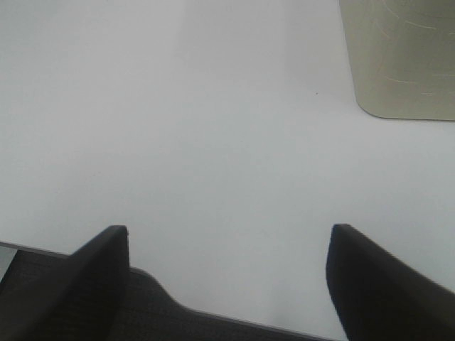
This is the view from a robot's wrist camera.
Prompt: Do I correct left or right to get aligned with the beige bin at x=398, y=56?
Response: Right

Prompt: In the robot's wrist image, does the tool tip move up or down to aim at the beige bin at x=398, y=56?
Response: Up

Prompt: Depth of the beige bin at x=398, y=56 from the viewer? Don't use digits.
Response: Thirty-four centimetres

